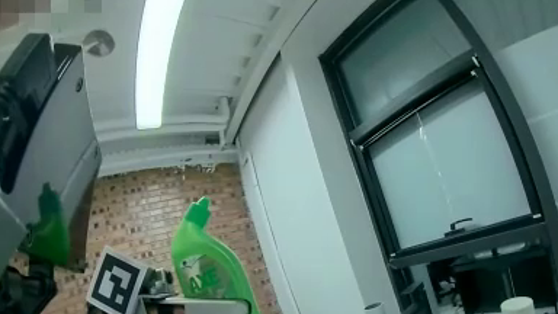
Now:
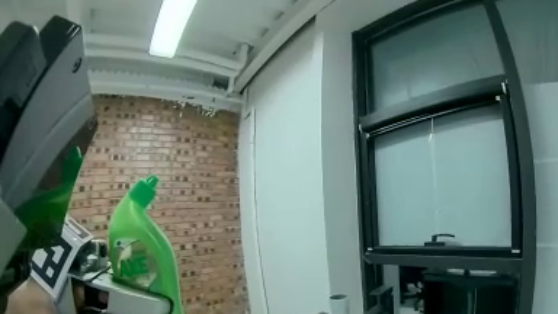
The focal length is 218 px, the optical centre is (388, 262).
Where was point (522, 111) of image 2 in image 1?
[500, 78]
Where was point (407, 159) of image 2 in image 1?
[405, 158]
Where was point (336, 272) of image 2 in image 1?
[366, 285]
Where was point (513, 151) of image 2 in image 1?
[504, 119]
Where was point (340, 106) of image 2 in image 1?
[328, 128]
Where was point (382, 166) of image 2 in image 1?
[384, 172]
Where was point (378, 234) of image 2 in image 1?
[398, 238]
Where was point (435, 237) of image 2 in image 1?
[453, 225]
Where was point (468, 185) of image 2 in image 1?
[471, 165]
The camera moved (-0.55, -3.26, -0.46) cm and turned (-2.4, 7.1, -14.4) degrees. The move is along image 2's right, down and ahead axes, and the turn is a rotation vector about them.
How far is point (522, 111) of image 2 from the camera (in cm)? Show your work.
Match in image 1: (500, 78)
Lens distortion: too large to triangulate
Depth ≈ 77.5 cm
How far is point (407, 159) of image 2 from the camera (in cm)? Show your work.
Match in image 1: (405, 158)
Lens distortion: too large to triangulate
Depth ≈ 119.9 cm
